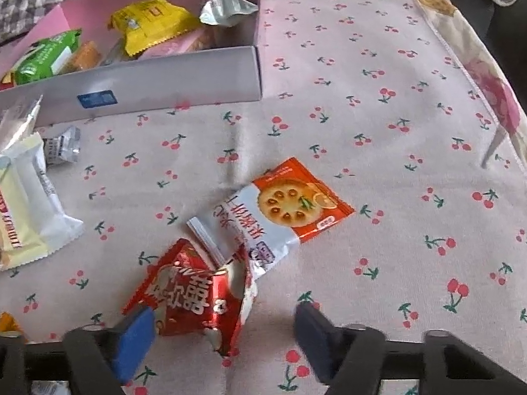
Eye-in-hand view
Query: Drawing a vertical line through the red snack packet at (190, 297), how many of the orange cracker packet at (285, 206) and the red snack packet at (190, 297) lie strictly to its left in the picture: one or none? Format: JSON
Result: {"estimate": "none"}
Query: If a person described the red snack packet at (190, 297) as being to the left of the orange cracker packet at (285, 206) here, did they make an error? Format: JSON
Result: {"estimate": "no"}
